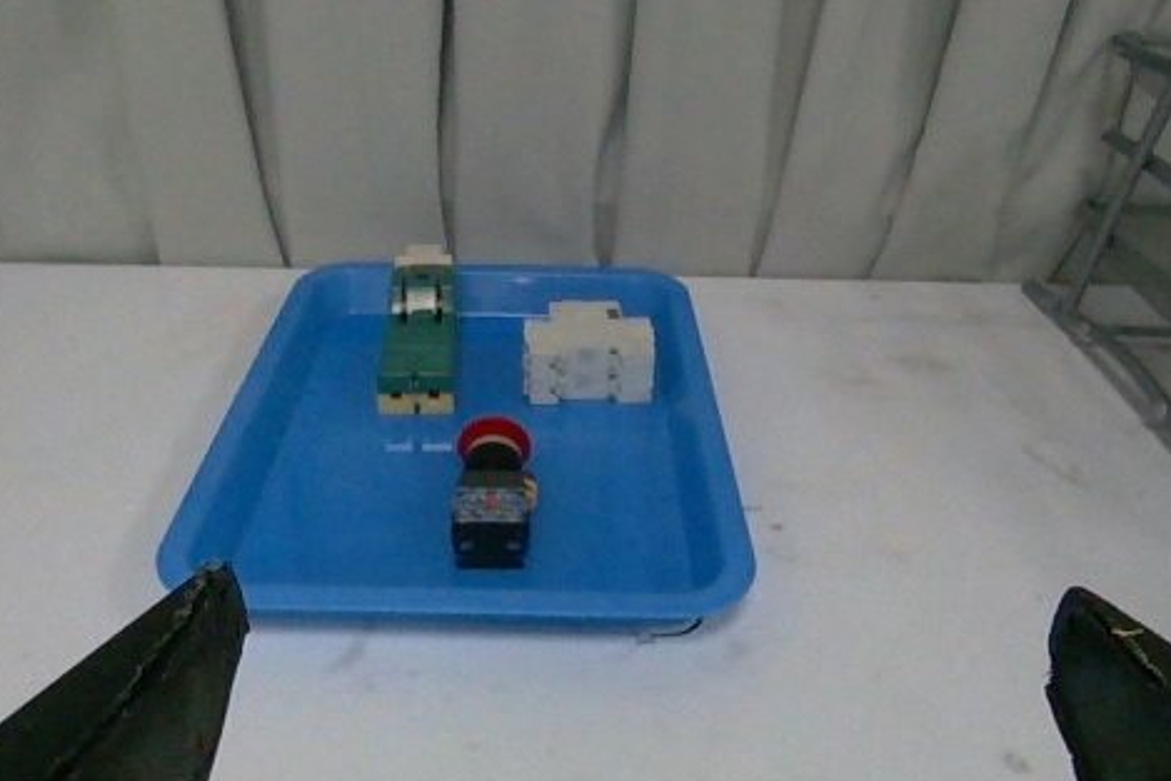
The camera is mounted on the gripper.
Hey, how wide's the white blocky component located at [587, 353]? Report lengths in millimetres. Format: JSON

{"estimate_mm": 75}

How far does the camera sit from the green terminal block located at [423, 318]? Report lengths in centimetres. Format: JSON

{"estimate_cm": 62.1}

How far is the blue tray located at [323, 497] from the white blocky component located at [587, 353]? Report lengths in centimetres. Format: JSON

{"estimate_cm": 17.3}

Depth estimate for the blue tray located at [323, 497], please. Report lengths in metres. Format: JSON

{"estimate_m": 0.524}

